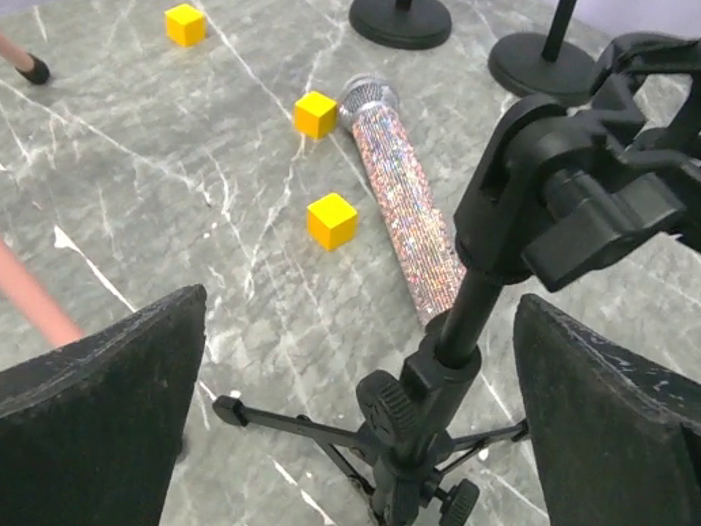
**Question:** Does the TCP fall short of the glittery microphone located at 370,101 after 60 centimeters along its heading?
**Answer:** no

